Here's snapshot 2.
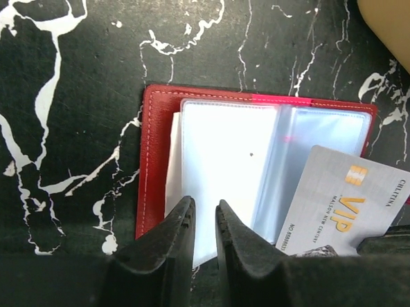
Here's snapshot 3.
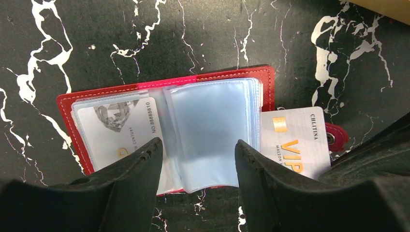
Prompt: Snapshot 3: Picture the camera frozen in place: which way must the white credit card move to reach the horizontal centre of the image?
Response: left

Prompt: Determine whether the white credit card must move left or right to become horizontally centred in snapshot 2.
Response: left

